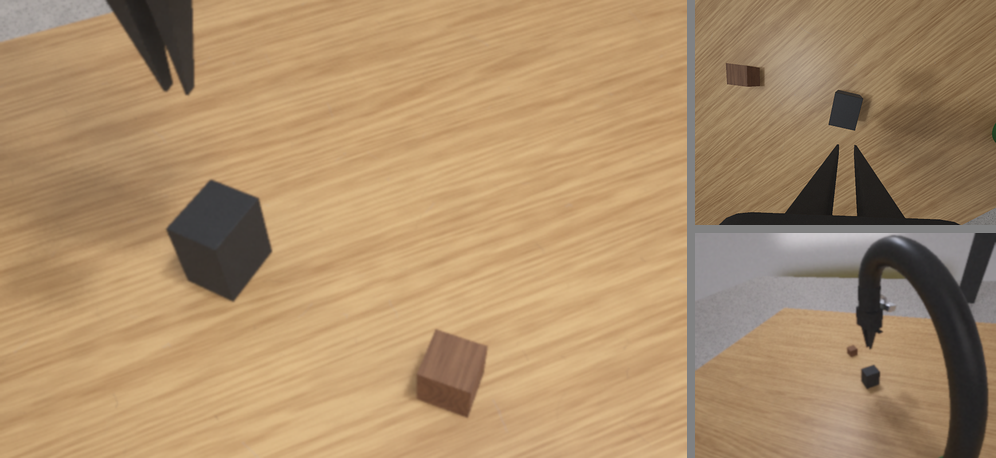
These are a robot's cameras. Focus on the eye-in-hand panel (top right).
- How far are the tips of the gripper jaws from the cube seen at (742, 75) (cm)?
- Approximately 27.4 cm
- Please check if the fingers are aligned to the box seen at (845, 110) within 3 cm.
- Yes
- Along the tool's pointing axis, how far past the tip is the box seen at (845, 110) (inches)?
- Approximately 4.7 in
